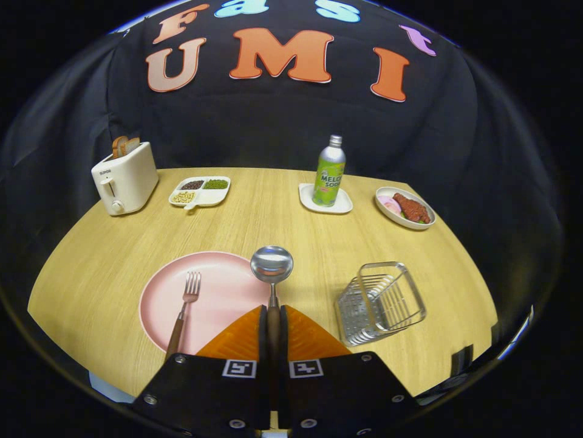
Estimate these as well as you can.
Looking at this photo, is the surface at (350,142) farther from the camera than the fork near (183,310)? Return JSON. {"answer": true}
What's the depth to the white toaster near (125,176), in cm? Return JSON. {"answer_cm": 32.9}
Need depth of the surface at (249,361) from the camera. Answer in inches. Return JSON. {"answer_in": 2.5}
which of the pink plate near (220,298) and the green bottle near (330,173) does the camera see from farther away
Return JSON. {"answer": "green bottle"}
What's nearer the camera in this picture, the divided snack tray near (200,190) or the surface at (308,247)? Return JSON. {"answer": "surface at (308,247)"}
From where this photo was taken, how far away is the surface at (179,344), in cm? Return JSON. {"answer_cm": 17.7}
